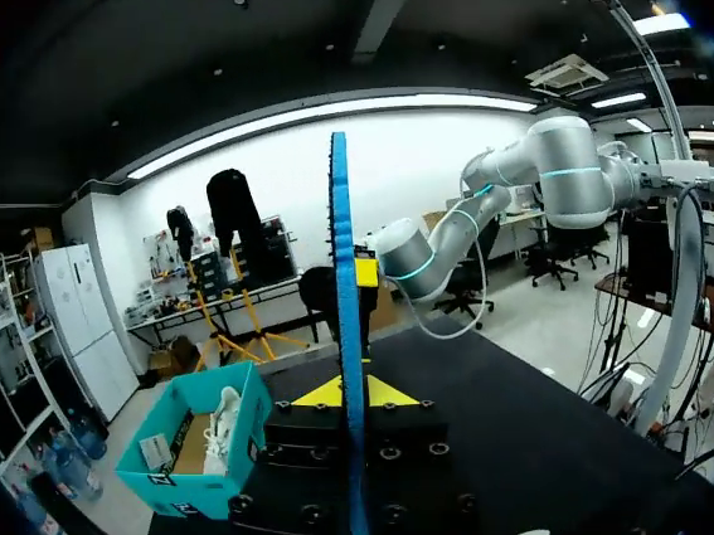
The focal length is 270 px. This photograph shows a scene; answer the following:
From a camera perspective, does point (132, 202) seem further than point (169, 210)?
Yes

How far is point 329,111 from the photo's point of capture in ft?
8.832

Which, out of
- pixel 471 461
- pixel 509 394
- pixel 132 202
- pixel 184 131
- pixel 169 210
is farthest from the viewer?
pixel 132 202

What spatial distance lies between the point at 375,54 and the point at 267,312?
3.595 metres

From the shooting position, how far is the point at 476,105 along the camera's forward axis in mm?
3076

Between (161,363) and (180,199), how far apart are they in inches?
80.87

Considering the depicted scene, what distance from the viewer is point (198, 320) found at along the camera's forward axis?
3.014 m

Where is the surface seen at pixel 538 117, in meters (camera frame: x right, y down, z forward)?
(3.499, -2.937, 3.645)

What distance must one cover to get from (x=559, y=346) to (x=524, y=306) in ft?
2.766

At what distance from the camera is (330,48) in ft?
7.616

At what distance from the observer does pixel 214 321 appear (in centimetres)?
298.3

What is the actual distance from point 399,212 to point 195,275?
8.281 feet

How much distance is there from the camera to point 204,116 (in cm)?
230.4

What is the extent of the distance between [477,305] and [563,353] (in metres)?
1.214

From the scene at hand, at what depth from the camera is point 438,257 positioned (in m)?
0.563

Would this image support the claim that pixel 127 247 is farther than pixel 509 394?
Yes

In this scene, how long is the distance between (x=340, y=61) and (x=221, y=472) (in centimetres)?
359.5

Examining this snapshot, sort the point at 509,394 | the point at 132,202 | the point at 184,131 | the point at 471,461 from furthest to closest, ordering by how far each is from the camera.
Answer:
the point at 132,202 → the point at 184,131 → the point at 509,394 → the point at 471,461

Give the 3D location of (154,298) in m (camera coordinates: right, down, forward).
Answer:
(-2.555, 0.374, 2.625)

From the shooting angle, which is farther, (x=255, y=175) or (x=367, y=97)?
(x=255, y=175)

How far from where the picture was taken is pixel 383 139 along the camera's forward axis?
3163 mm

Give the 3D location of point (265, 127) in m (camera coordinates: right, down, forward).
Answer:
(-1.071, -1.645, 2.679)

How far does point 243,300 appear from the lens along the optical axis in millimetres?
3081
